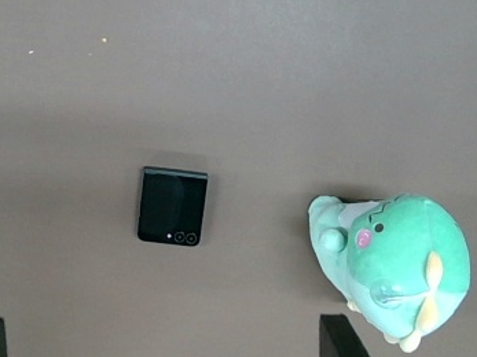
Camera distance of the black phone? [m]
0.583
